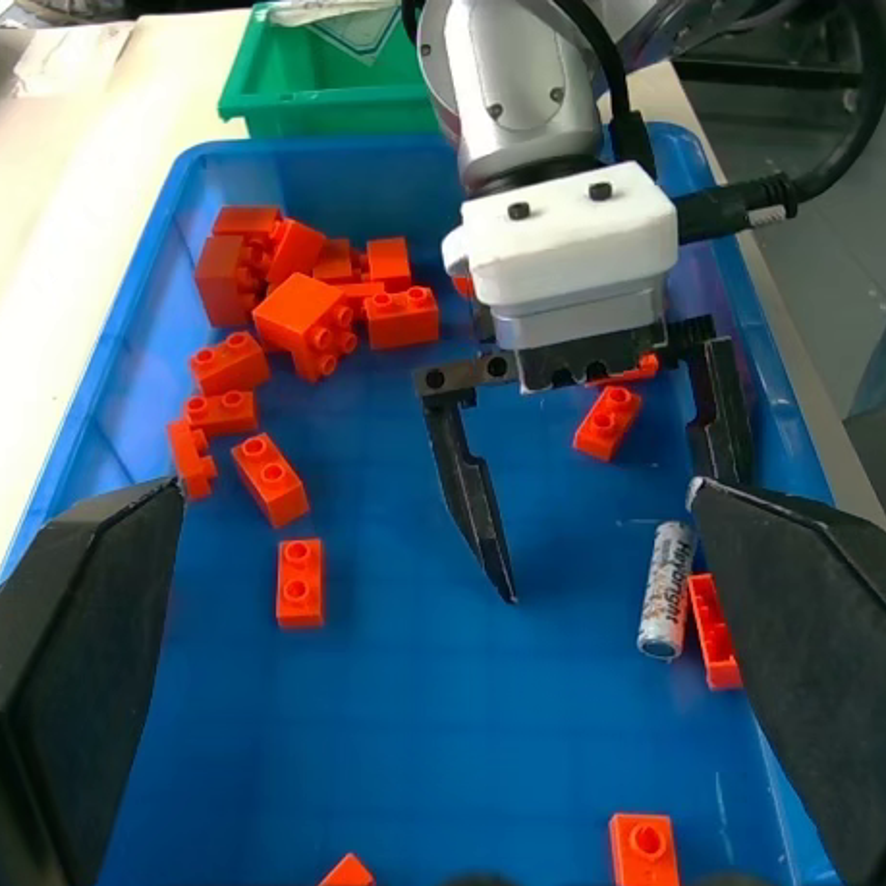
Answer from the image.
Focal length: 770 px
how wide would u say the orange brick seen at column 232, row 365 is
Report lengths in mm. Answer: 21 millimeters
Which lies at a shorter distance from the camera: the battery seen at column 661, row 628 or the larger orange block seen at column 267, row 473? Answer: the battery
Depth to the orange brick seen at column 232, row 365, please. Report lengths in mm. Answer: 313 millimeters
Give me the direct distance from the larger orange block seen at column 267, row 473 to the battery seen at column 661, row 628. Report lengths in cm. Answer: 14.1 centimeters
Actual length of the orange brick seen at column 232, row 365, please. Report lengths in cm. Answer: 3.0 centimeters
